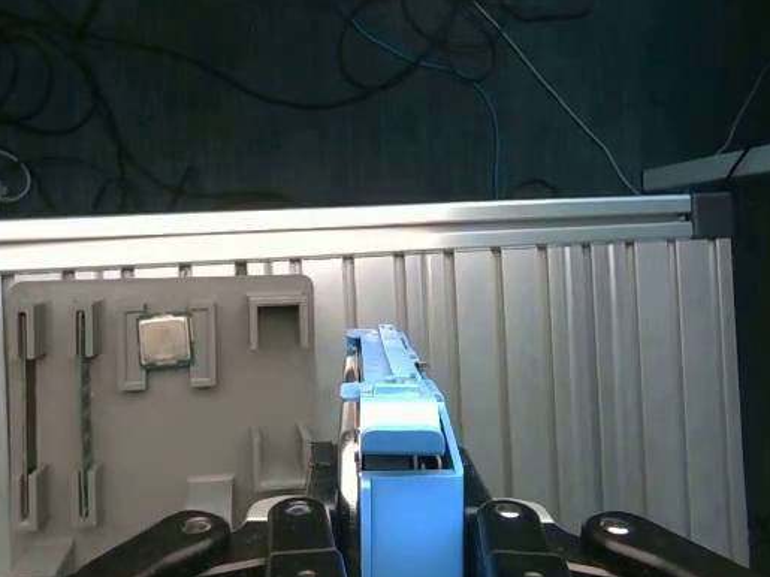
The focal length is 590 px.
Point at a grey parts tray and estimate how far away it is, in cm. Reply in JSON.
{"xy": [163, 392], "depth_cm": 41.2}
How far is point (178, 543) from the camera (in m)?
0.098
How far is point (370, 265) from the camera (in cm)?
45.1
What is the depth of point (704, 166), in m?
1.267
